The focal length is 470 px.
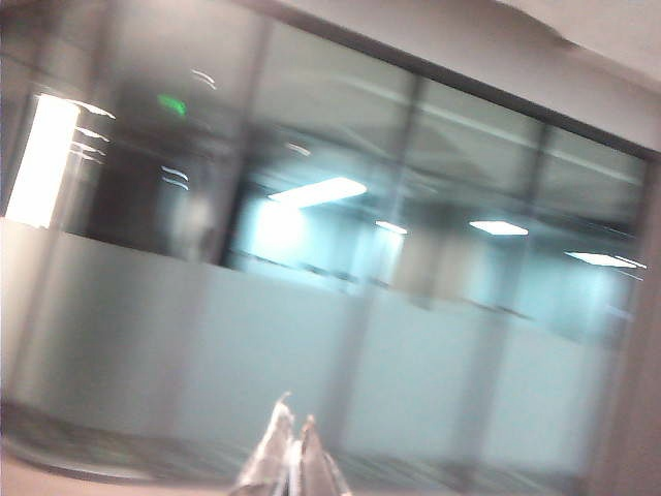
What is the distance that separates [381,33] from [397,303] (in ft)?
4.783

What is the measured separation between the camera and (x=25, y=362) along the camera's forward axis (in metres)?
2.346

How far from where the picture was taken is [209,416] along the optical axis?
244.1 centimetres

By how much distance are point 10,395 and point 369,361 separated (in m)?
1.850

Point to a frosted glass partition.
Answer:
(310, 342)

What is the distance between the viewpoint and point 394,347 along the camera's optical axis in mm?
2752

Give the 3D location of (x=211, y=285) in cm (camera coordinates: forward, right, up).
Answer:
(245.8, -67.1, -19.1)

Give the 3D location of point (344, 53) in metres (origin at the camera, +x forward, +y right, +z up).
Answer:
(2.326, 0.026, 0.970)

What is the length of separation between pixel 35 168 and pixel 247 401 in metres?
1.617

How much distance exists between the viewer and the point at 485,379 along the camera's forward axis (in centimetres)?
278.2

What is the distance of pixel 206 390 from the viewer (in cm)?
244.2

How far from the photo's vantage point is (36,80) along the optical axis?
231.8 centimetres

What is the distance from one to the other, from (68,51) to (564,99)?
246.3 cm

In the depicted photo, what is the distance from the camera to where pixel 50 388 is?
2.349 meters

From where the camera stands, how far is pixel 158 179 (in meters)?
2.524
